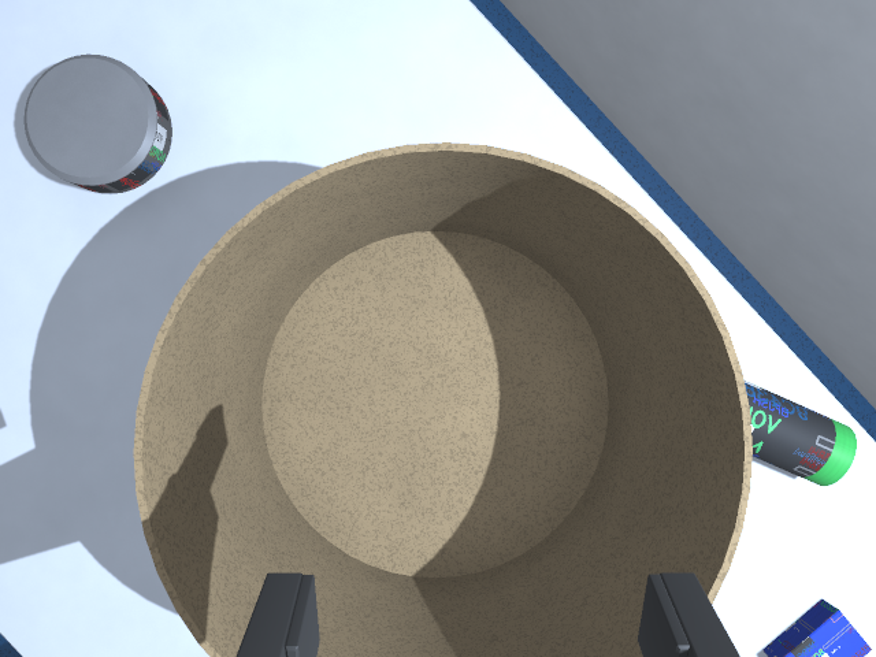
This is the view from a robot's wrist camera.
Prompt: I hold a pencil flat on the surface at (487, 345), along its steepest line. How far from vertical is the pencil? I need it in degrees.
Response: Approx. 90 degrees.

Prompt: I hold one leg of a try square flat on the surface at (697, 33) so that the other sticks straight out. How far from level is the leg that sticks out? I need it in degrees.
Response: Approx. 0 degrees.

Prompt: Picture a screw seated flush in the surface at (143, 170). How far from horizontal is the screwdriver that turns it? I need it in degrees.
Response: Approx. 1 degree.

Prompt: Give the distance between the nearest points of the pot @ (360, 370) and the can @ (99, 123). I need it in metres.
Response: Approx. 0.12 m.

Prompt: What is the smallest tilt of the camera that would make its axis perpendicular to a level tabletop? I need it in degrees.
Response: Approx. 2 degrees.

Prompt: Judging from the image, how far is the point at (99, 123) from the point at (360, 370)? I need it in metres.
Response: Approx. 0.23 m.

